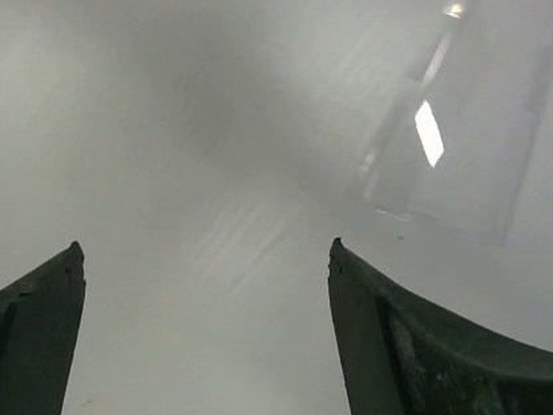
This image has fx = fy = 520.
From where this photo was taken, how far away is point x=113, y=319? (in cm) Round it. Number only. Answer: 29
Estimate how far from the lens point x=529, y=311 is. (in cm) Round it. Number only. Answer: 29
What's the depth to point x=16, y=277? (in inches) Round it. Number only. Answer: 11
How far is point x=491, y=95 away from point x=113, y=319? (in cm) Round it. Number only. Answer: 23
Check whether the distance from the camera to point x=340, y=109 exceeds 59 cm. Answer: No
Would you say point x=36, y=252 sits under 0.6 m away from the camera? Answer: Yes
